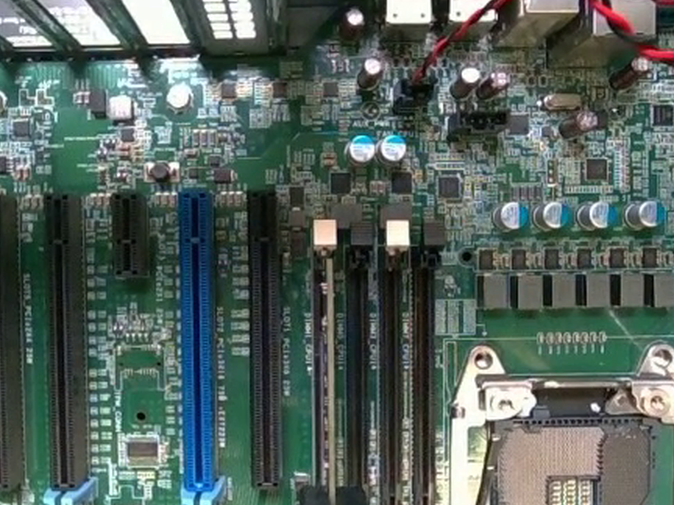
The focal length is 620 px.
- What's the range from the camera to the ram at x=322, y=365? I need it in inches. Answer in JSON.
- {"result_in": 7.5}
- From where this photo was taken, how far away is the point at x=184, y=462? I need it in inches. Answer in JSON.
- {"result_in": 7.1}
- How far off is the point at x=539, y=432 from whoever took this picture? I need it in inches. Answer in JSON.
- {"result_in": 7.7}
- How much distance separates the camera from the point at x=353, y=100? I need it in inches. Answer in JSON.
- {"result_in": 7.6}
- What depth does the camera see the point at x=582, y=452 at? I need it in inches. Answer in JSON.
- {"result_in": 7.7}
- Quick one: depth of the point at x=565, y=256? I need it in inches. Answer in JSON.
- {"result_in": 7.8}
